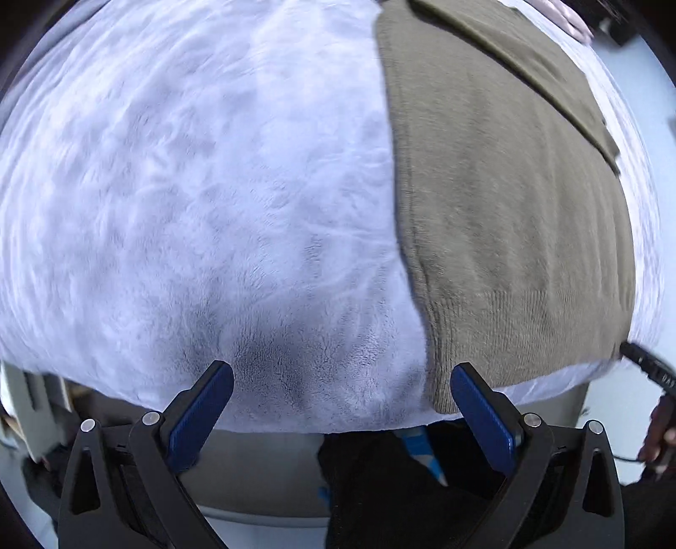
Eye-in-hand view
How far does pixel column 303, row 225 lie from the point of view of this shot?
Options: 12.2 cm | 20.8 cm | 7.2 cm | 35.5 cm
12.2 cm
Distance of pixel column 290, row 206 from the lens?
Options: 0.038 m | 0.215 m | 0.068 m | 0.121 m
0.121 m
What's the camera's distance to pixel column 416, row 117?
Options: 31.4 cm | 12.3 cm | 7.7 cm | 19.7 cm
12.3 cm
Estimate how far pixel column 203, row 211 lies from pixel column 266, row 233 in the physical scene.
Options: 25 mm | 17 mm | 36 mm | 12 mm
36 mm
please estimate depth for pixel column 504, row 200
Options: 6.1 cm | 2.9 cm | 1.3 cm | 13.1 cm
13.1 cm
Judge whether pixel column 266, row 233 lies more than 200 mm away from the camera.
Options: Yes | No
No
